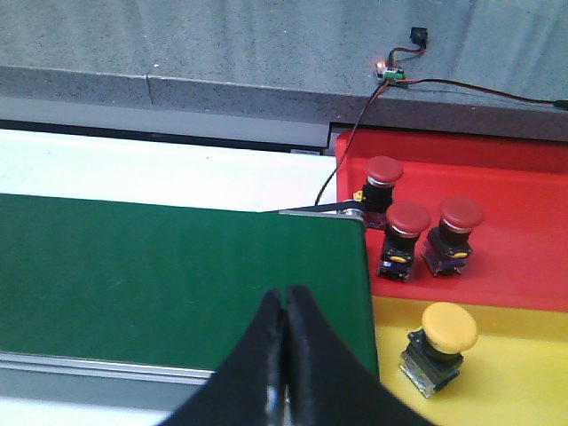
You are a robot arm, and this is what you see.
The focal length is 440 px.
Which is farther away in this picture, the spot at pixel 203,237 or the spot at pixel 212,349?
the spot at pixel 203,237
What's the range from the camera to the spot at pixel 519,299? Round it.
15 inches
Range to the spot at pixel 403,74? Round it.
20 inches
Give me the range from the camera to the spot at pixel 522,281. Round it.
17 inches
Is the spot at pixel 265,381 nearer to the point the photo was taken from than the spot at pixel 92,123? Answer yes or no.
yes
